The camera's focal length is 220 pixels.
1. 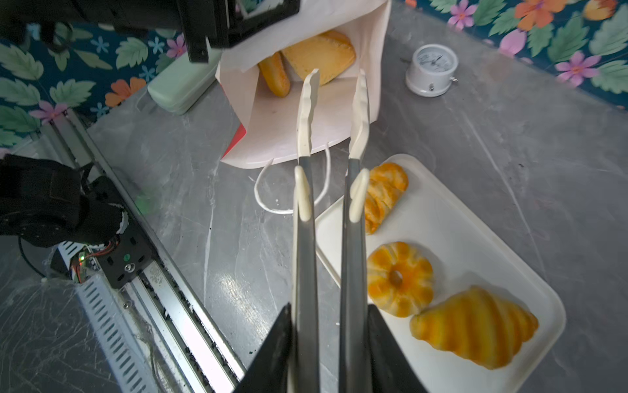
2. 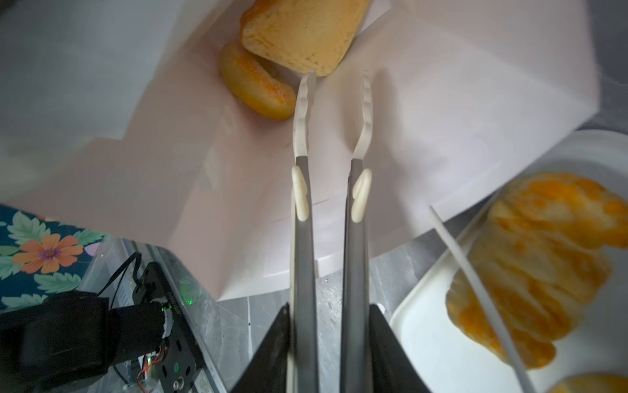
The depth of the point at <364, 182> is 9.4cm.
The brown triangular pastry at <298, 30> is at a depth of 17.8cm.
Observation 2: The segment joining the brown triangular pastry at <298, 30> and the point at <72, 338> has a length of 36.5cm.
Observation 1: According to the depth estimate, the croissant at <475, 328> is 25.4cm from the camera.
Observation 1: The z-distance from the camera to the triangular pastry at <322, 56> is 35.4cm.
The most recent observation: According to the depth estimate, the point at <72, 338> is 23.0cm from the camera.
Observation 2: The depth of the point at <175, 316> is 31.9cm.
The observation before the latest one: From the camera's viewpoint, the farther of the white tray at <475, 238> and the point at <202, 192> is the point at <202, 192>.
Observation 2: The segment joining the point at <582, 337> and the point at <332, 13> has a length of 27.6cm.
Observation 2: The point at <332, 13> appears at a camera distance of 17.8cm.
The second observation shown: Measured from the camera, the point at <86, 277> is 50.0cm away.
